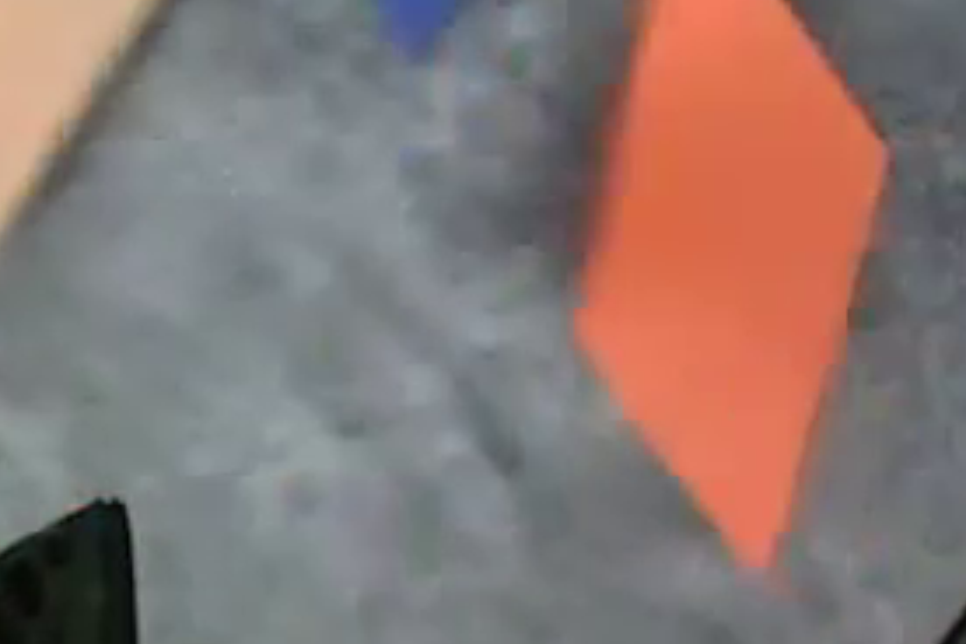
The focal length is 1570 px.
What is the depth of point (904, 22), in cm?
15.9
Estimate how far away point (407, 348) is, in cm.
17.9
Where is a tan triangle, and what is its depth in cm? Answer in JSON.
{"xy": [15, 47], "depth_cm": 15.6}
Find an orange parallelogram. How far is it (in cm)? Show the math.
Location: (733, 211)
Opposite edges: (598, 191), (867, 252)
Span in pixels = sqrt((867 - 598)^2 + (252 - 191)^2) = 276 px
Real span ≈ 2.7 cm
Depth = focal length * real span / span in pixels = 1570 * 2.7 / 276 = 15.4 cm
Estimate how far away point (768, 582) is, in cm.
19.2
